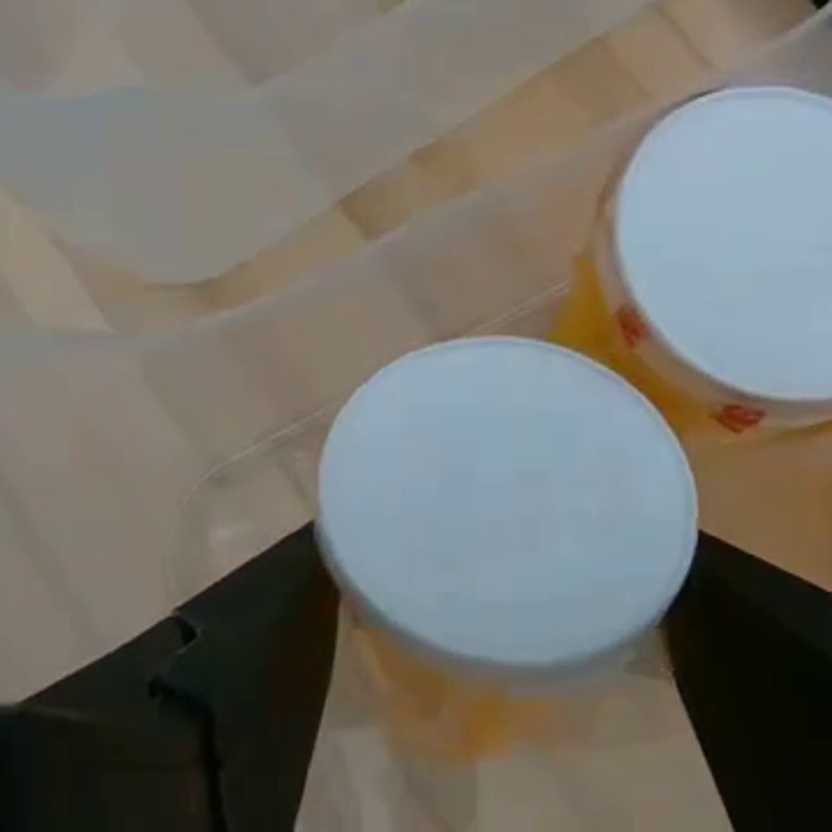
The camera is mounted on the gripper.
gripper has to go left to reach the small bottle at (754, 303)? No
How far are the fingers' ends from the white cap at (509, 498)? 2.8 cm
